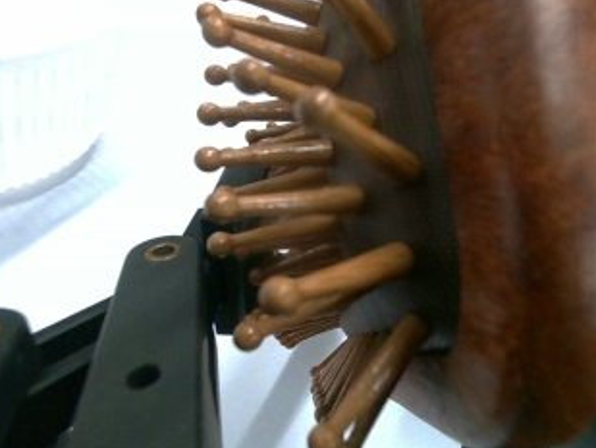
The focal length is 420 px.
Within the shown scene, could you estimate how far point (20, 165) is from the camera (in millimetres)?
200

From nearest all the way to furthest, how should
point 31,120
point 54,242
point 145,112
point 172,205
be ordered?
1. point 31,120
2. point 54,242
3. point 172,205
4. point 145,112

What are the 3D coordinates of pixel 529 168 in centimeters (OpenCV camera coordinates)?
(2.6, -0.6, 4.5)

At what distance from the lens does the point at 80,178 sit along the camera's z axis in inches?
9.36

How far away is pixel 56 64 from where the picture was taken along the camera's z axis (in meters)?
0.17

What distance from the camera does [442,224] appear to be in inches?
2.46

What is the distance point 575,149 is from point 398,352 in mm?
42

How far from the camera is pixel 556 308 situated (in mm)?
45

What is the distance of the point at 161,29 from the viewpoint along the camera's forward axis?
1.090 ft

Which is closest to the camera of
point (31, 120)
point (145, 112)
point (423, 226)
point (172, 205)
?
point (423, 226)

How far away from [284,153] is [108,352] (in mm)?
48

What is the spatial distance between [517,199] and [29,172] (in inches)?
8.83

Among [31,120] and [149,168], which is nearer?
[31,120]

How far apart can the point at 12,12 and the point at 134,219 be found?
0.509 ft

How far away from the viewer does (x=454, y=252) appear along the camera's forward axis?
6.1 centimetres

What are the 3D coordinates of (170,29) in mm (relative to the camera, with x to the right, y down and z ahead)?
(-100, -154, 338)

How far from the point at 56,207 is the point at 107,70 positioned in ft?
0.25

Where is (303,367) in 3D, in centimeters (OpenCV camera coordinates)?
(0.4, 8.3, 24.3)

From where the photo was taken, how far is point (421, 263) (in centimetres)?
6.9

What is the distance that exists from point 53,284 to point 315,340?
0.466ft

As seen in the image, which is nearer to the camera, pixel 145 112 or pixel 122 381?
pixel 122 381

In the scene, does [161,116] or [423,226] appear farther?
[161,116]

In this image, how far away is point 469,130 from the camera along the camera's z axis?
5.0 cm
